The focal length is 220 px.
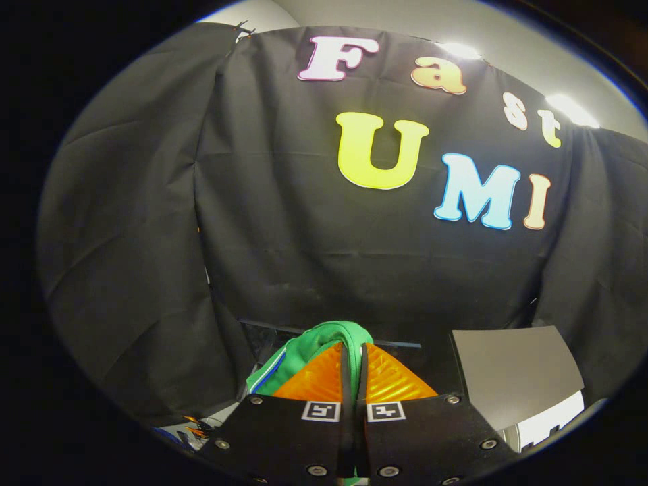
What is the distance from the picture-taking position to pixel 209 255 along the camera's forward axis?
0.706 m

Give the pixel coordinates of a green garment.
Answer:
(322,337)

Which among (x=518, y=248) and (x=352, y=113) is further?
(x=518, y=248)

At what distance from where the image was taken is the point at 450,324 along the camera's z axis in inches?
35.93

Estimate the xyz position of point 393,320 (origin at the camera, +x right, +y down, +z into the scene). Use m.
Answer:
(0.313, 0.419, 0.936)

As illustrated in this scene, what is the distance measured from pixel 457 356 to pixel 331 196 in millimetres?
656

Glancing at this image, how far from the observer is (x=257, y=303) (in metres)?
0.860

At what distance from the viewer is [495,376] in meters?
0.236

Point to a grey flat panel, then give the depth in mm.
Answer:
[514,368], 236 mm

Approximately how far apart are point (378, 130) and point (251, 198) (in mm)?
499

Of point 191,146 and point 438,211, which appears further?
point 438,211

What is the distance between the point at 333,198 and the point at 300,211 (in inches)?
4.82

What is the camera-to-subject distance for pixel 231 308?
2.763ft

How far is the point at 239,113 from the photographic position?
0.545 m

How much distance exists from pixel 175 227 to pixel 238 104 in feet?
1.536

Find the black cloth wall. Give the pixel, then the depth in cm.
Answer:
(361, 256), 83.2 cm

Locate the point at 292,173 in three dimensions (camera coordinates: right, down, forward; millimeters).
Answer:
(-110, -261, 697)

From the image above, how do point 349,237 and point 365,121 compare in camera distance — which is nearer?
point 365,121

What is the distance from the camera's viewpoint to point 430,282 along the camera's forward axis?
848 millimetres

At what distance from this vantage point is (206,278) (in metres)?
0.742
